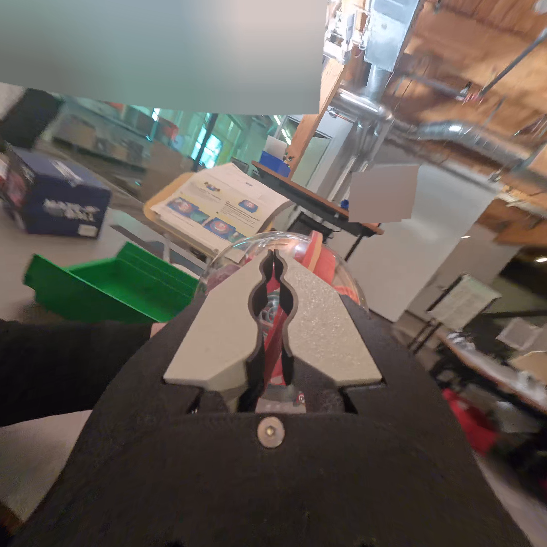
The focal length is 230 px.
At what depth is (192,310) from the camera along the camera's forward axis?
8.7cm

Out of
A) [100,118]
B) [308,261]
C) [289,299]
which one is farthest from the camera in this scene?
[100,118]

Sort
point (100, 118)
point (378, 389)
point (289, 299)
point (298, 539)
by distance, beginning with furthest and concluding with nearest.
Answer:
point (100, 118) > point (289, 299) > point (378, 389) > point (298, 539)

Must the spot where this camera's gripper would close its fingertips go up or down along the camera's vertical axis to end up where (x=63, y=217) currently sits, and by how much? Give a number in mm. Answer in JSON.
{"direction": "up", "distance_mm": 137}

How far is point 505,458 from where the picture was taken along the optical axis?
225.9cm

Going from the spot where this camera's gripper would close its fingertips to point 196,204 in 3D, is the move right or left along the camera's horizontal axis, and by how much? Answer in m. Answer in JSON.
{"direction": "left", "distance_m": 0.235}

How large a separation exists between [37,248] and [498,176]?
14.566 feet

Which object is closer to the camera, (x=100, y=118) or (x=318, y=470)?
(x=318, y=470)

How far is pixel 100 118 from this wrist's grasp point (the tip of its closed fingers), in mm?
6233

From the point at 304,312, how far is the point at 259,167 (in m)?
1.999

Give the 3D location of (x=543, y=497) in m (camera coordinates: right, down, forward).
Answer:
(2.344, 1.945, 1.992)

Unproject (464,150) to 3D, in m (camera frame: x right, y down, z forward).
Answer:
(3.186, -2.046, 3.828)

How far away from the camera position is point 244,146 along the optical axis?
4.318m

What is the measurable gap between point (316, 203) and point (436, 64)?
223.4 cm

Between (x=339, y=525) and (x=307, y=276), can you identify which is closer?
(x=339, y=525)

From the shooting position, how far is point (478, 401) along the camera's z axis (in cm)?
322.3

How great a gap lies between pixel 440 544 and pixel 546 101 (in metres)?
3.851

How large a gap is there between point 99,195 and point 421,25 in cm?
353.1

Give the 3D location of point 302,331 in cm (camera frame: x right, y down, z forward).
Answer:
(1.0, 2.0, 7.9)

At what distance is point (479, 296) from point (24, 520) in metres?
1.902

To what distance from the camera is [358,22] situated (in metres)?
2.277

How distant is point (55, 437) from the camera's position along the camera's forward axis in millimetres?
280

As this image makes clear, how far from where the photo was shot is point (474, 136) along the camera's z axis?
2.646 meters

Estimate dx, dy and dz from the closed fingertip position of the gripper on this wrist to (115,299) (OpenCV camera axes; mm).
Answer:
(-267, 59, 234)

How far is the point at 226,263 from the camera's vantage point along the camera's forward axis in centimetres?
18.1

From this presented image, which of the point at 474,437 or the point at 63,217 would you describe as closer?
the point at 63,217

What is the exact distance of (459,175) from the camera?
4044mm
